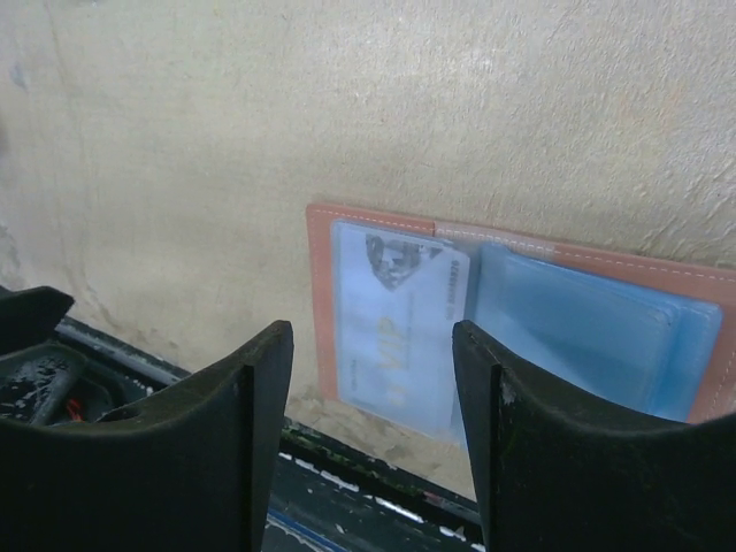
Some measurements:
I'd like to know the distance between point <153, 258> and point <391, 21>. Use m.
0.199
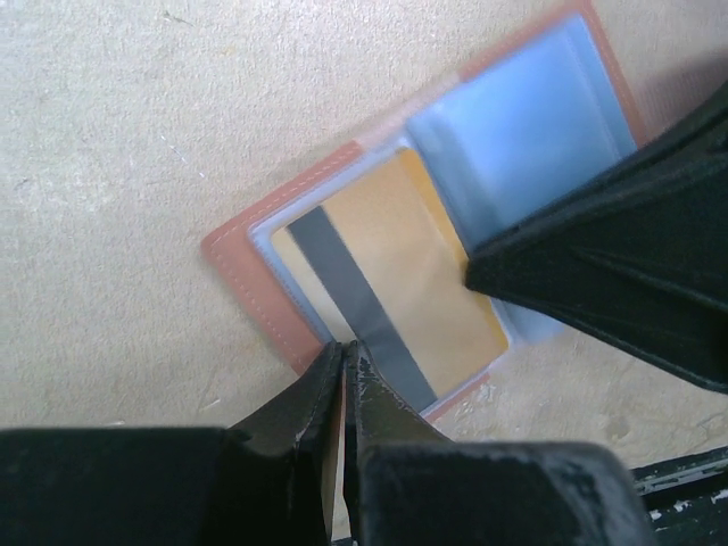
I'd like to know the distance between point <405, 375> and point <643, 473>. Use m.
0.139
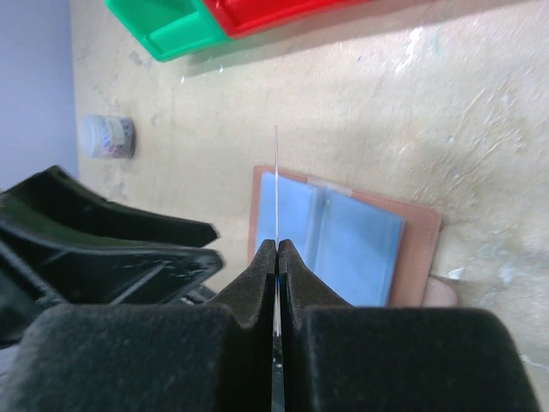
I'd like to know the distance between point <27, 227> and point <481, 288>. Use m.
0.235
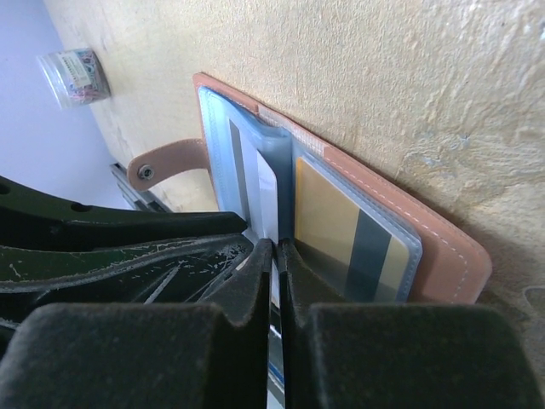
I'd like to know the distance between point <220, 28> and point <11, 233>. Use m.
0.127
